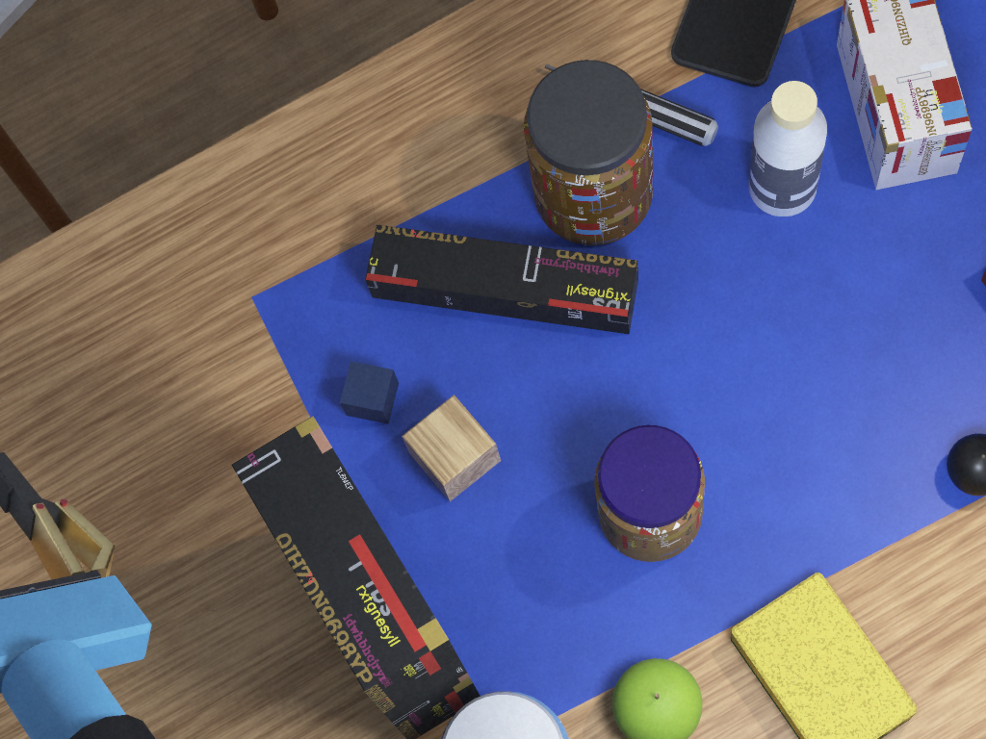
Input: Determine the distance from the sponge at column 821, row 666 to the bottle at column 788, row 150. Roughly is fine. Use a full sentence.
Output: Taking depth into account, the sponge at column 821, row 666 and the bottle at column 788, row 150 are 0.3 meters apart.
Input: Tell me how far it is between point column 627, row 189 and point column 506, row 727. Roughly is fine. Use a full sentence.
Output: distance from point column 627, row 189 to point column 506, row 727 is roughly 0.4 meters
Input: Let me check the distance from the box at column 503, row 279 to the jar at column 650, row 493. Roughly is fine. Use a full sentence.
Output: The box at column 503, row 279 and the jar at column 650, row 493 sit about 0.2 meters from each other.
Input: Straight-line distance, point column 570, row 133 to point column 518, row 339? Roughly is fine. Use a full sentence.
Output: Point column 570, row 133 and point column 518, row 339 are 0.2 meters apart.
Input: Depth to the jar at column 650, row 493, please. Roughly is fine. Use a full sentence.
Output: The camera is separated from the jar at column 650, row 493 by 1.3 meters.
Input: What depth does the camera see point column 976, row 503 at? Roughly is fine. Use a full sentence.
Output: Seen from the camera, point column 976, row 503 lies at a depth of 1.4 meters.
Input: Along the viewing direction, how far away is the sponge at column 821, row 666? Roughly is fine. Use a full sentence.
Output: The range from the camera to the sponge at column 821, row 666 is 1.3 meters.
